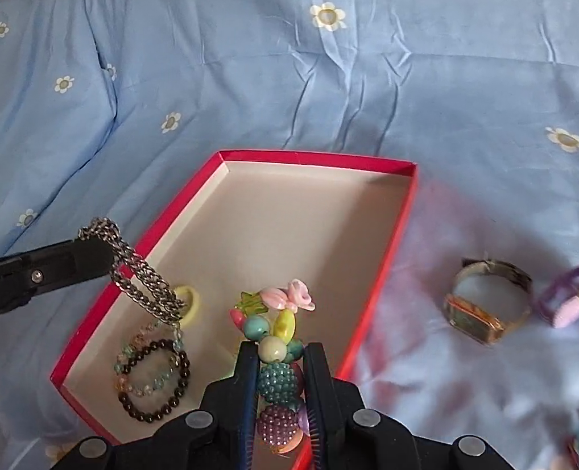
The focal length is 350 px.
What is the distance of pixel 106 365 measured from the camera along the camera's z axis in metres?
0.246

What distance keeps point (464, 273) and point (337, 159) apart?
0.151m

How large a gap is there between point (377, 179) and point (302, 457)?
22.9cm

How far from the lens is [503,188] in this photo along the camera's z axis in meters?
0.246

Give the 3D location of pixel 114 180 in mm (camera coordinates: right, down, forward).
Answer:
(-288, -95, 525)

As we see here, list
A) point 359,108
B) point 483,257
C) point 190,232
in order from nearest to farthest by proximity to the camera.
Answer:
point 483,257
point 190,232
point 359,108

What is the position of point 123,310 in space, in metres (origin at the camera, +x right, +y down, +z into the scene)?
(-0.148, 0.065, 0.282)

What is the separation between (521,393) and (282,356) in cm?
14.7

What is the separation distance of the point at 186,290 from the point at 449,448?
9.60 inches

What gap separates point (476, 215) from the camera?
244 mm

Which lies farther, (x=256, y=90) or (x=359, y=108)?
(x=256, y=90)

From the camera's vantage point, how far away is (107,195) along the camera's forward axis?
1.627 ft

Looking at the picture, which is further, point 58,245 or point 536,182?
point 536,182

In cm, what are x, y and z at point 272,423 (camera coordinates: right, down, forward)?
(-0.5, 6.0, 10.1)

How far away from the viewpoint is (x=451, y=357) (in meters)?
0.183

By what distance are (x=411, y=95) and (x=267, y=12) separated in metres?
0.240

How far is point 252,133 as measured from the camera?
0.469 m

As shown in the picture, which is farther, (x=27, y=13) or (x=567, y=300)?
(x=27, y=13)

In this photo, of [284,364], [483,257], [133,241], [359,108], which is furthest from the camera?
[359,108]

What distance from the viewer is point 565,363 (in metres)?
0.147

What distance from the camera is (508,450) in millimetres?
130

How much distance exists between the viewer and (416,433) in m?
0.157

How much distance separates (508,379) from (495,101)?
0.987 ft
